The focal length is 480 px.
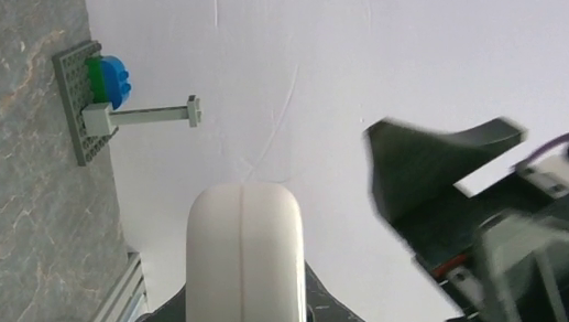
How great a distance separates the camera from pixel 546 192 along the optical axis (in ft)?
0.931

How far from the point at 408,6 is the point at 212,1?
26.9 centimetres

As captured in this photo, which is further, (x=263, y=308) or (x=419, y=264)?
(x=419, y=264)

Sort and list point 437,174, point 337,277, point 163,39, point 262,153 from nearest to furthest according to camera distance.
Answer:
point 437,174
point 163,39
point 262,153
point 337,277

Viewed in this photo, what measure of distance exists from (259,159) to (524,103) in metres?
0.394

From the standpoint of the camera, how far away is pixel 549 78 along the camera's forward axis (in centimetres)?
70.2

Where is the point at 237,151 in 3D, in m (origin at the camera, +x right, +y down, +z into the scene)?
(-0.072, -0.013, 0.718)

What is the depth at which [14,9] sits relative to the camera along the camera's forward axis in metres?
0.447

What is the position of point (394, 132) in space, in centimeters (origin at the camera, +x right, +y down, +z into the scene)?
(5.6, -1.4, 24.6)

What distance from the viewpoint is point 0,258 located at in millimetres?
387

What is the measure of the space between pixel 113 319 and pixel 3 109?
1.120ft

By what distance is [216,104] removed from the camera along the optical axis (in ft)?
2.295

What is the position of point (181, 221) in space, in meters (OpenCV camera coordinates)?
(-0.165, 0.096, 0.742)

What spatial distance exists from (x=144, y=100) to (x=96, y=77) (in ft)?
0.369

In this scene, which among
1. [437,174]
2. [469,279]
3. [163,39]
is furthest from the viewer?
[163,39]

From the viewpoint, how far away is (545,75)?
70.1 cm

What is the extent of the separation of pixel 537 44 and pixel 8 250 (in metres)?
0.706

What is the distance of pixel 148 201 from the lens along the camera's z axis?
28.74 inches

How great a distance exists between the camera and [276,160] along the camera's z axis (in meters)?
0.722

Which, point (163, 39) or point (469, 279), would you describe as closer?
point (469, 279)

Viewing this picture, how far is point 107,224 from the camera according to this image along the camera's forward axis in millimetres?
637

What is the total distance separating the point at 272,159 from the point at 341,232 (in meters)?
0.162

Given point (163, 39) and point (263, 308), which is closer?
point (263, 308)
